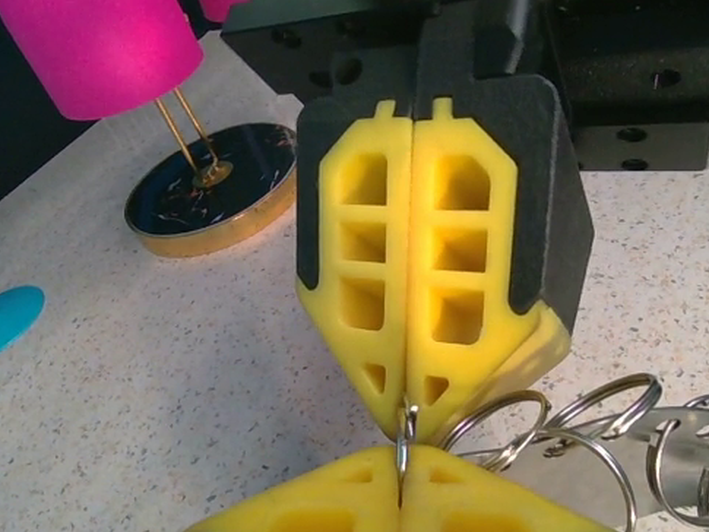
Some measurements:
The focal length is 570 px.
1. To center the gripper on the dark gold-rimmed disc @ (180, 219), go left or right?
left
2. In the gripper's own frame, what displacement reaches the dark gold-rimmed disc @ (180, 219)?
0.169 metres left; 0.088 metres down; 0.331 metres forward
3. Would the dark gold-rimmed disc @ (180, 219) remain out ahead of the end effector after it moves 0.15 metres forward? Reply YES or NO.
YES
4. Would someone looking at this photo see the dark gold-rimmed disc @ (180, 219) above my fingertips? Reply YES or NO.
YES
